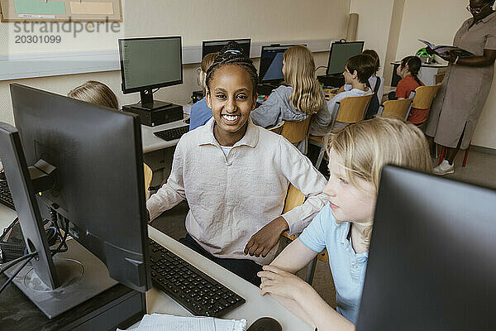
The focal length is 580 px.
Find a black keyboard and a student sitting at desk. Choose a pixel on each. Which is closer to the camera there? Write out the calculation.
Black keyboard: at (189, 285), depth: about 165.3 cm
Student sitting at desk: at (237, 175), depth: about 214.3 cm
Compare the depths: 165.3 < 214.3
Closer: black keyboard
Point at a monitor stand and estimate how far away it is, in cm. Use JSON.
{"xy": [71, 278], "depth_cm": 158.3}
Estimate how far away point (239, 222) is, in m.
2.17
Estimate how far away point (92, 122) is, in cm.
138.1
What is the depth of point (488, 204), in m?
1.02
